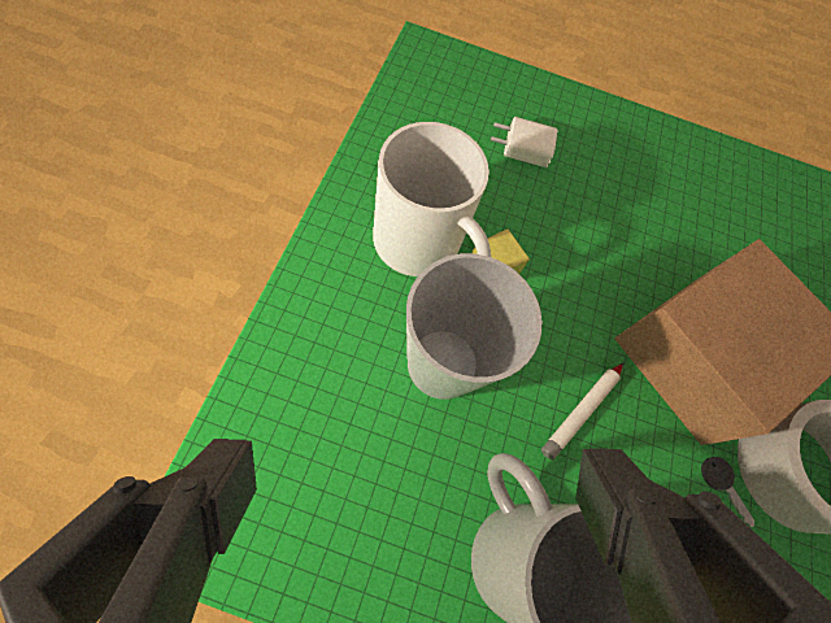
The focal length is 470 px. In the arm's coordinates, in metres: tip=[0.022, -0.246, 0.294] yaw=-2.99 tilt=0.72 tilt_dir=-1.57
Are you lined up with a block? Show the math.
Block: pixel (507, 251)
Going straight down, the gripper lands at: (378, 489)
Error right in the picture ≈ 0.095 m
Error up in the picture ≈ 0.188 m
Picture right, in the arm's axes = (cos(yaw), sin(yaw)) = (cos(-2.99), sin(-2.99)) = (-0.989, -0.151)
Picture up, in the arm's axes = (-sin(yaw), cos(yaw)) = (0.151, -0.989)
Move = error right × picture right + error up × picture up = 0.095 × (-0.989, -0.151) + 0.188 × (0.151, -0.989) = (-0.066, -0.200) m
Target = tip + move = (0.022, -0.246) + (-0.066, -0.200) = (-0.044, -0.446) m
Length of the move = √((-0.066)² + (-0.200)²) = 0.211 m
Lined up (within 0.02 m)? 0.211 ≥ 0.02, so no
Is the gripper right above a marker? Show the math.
Marker: pixel (582, 413)
Going straight down, the gripper lands at: (378, 489)
Error right in the picture ≈ 0.156 m
Error up in the picture ≈ 0.060 m
Picture right, in the arm's axes = (cos(yaw), sin(yaw)) = (cos(-2.99), sin(-2.99)) = (-0.989, -0.151)
Picture up, in the arm's axes = (-sin(yaw), cos(yaw)) = (0.151, -0.989)
Move = error right × picture right + error up × picture up = 0.156 × (-0.989, -0.151) + 0.060 × (0.151, -0.989) = (-0.145, -0.083) m
Target = tip + move = (0.022, -0.246) + (-0.145, -0.083) = (-0.123, -0.329) m
Length of the move = √((-0.145)² + (-0.083)²) = 0.167 m
Lined up (within 0.02 m)? 0.167 ≥ 0.02, so no
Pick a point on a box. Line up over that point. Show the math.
Box: pixel (735, 347)
Going straight down, the gripper lands at: (378, 489)
Error right in the picture ≈ 0.250 m
Error up in the picture ≈ 0.102 m
Picture right, in the arm's axes = (cos(yaw), sin(yaw)) = (cos(-2.99), sin(-2.99)) = (-0.989, -0.151)
Picture up, in the arm's axes = (-sin(yaw), cos(yaw)) = (0.151, -0.989)
Move = error right × picture right + error up × picture up = 0.250 × (-0.989, -0.151) + 0.102 × (0.151, -0.989) = (-0.232, -0.139) m
Target = tip + move = (0.022, -0.246) + (-0.232, -0.139) = (-0.210, -0.385) m
Length of the move = √((-0.232)² + (-0.139)²) = 0.270 m
Lined up before the move (within 0.02 m)? 0.270 ≥ 0.02, so no
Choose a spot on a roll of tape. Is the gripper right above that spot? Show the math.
Roll of tape: pixel (783, 469)
Going straight down, the gripper lands at: (378, 489)
Error right in the picture ≈ 0.290 m
Error up in the picture ≈ 0.020 m
Picture right, in the arm's axes = (cos(yaw), sin(yaw)) = (cos(-2.99), sin(-2.99)) = (-0.989, -0.151)
Picture up, in the arm's axes = (-sin(yaw), cos(yaw)) = (0.151, -0.989)
Move = error right × picture right + error up × picture up = 0.290 × (-0.989, -0.151) + 0.020 × (0.151, -0.989) = (-0.284, -0.064) m
Target = tip + move = (0.022, -0.246) + (-0.284, -0.064) = (-0.262, -0.310) m
Length of the move = √((-0.284)² + (-0.064)²) = 0.291 m
Lined up (within 0.02 m)? 0.291 ≥ 0.02, so no
